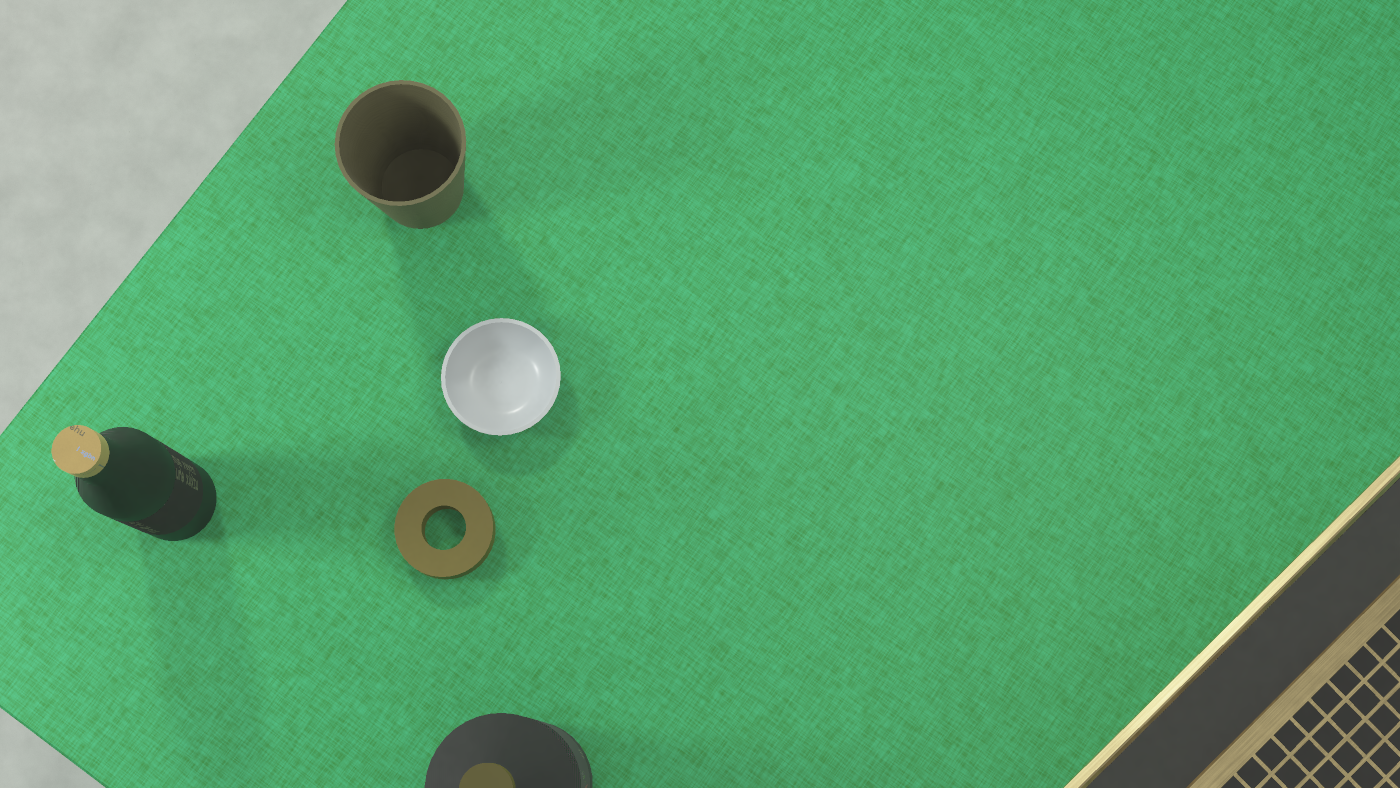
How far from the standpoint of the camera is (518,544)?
139.2 cm

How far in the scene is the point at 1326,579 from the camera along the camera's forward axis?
1248mm

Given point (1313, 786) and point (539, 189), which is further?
point (539, 189)

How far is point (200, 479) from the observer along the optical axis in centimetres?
135.4

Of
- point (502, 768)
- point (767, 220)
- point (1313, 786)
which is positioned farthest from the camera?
point (767, 220)

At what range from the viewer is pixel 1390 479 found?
3.961 ft

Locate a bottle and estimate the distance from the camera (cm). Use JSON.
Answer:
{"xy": [137, 480], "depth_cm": 123.4}

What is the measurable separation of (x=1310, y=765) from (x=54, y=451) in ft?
2.86

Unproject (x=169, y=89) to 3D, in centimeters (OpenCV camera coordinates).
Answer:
(-64.8, -37.2, 235.1)

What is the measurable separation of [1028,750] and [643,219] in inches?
18.81

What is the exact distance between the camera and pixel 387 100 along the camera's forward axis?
136.2cm

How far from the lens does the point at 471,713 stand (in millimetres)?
1369

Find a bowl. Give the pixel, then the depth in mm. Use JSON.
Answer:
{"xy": [500, 376], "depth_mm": 1411}

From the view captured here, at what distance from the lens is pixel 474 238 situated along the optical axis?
1434 millimetres

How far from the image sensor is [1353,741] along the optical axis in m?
1.36

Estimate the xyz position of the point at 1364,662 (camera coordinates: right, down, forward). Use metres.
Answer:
(0.472, 0.191, 1.368)

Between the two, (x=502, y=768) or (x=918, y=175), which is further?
(x=918, y=175)

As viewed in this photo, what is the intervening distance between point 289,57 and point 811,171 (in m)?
1.11

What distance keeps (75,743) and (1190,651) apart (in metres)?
0.80
